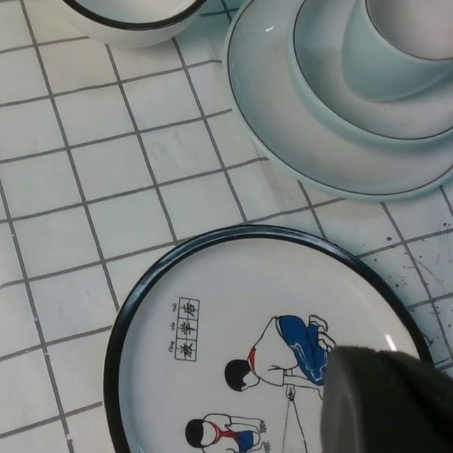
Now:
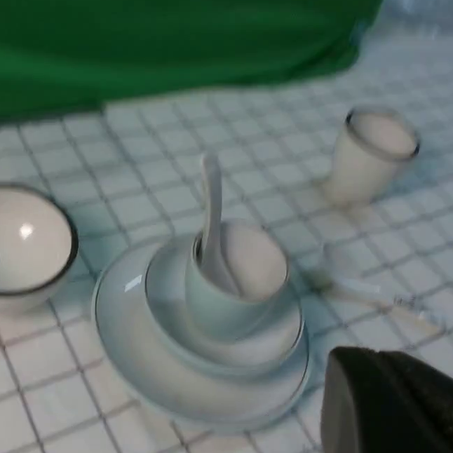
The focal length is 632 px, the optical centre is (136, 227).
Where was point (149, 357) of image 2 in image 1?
[283, 112]
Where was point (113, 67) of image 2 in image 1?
out of view
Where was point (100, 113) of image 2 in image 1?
out of view
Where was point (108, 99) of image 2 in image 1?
out of view
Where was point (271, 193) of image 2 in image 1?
out of view
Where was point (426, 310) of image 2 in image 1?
out of view
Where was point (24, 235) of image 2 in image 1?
out of view
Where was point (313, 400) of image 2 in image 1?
out of view
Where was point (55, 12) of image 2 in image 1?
out of view
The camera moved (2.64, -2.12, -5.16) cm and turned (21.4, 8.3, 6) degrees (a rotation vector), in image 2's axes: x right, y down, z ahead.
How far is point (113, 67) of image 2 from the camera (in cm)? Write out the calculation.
Match in image 1: out of view, so can't triangulate
Depth ≈ 68.9 cm
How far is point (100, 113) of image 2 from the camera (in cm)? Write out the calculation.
Match in image 1: out of view, so can't triangulate
Depth ≈ 69.8 cm
